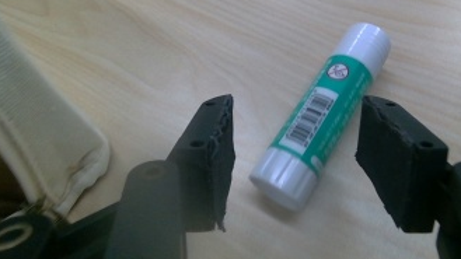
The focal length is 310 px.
Question: Would the white glue stick go between two walls 0.5 inches apart?
a. Yes b. No
Answer: b

Question: How long is the white glue stick from one end to the other?
a. 6 inches b. 4 inches
Answer: b

